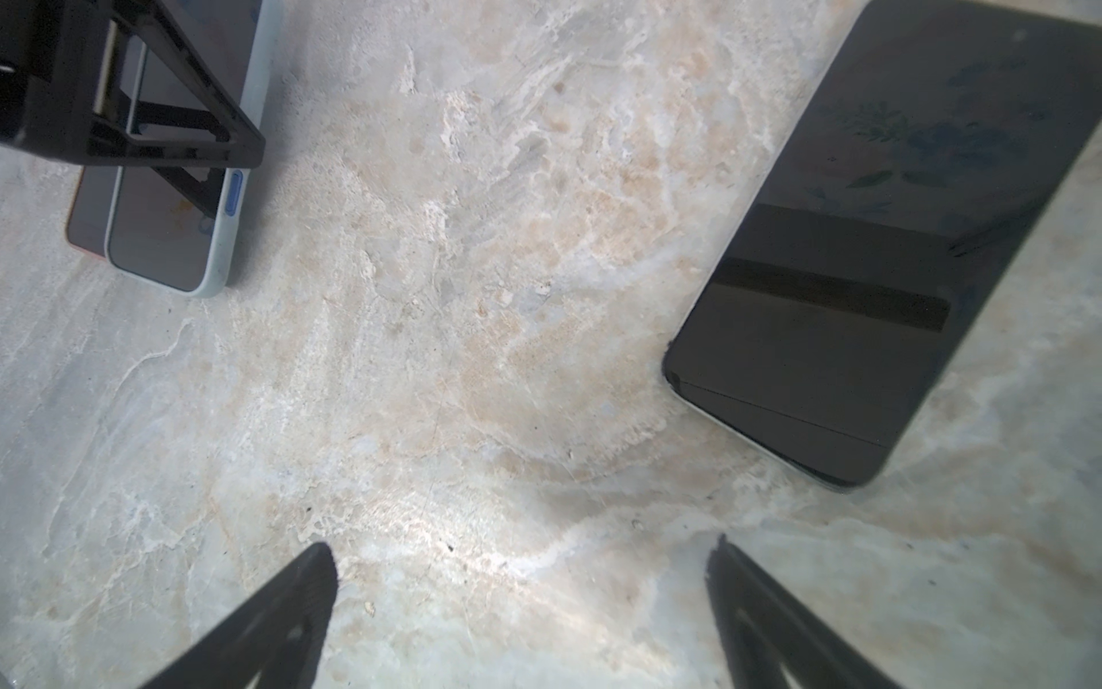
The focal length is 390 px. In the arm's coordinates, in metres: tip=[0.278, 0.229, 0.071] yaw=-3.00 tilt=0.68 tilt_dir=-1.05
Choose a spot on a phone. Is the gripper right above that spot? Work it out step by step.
Phone: pixel (947, 123)
Spot straight below the gripper: (561, 508)
Gap right in the picture ≈ 0.127 m
Gap up in the picture ≈ 0.117 m
Picture right, in the arm's axes = (cos(yaw), sin(yaw)) = (cos(-3.00), sin(-3.00)) = (-0.990, -0.141)
Picture up, in the arm's axes = (-sin(yaw), cos(yaw)) = (0.141, -0.990)
Move = gap right × picture right + gap up × picture up = 0.127 × (-0.990, -0.141) + 0.117 × (0.141, -0.990) = (-0.109, -0.134) m
New position = tip + move = (0.278, 0.229) + (-0.109, -0.134) = (0.169, 0.095) m
Length of the move = √((-0.109)² + (-0.134)²) = 0.173 m
Lined up (within 0.02 m)? 0.173 ≥ 0.02, so no
